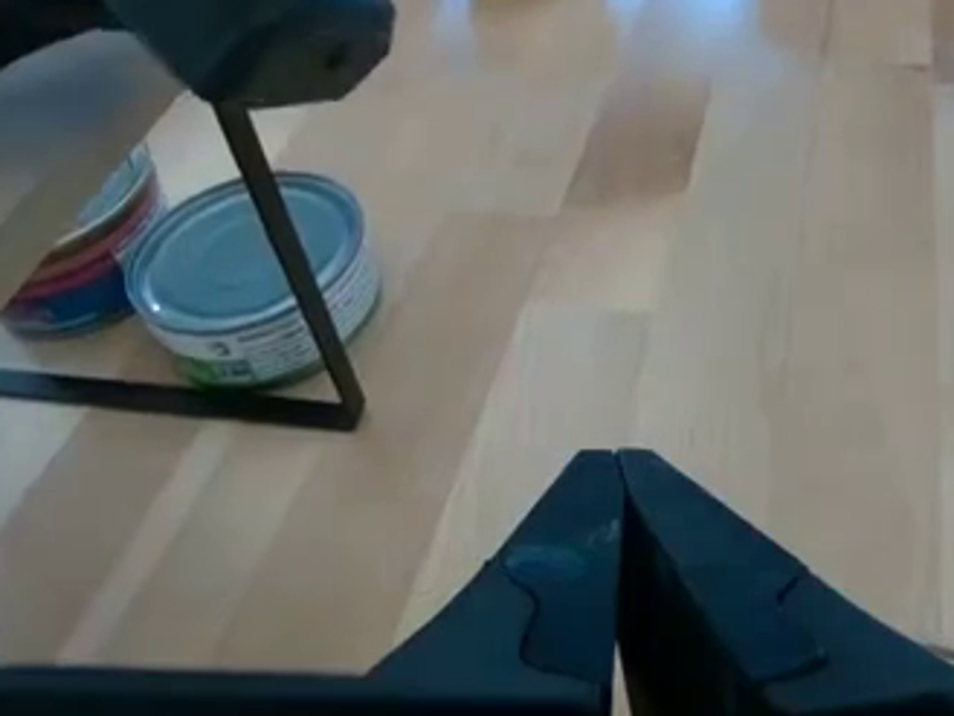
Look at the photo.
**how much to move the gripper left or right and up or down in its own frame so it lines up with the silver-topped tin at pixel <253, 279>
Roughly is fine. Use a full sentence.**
The gripper should go 10 cm to the left and 4 cm down.

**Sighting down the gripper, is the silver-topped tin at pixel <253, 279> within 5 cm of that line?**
nope

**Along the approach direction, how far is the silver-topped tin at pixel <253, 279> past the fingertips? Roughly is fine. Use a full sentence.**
The gripper's remaining advance to be level with the silver-topped tin at pixel <253, 279> is 21 cm.

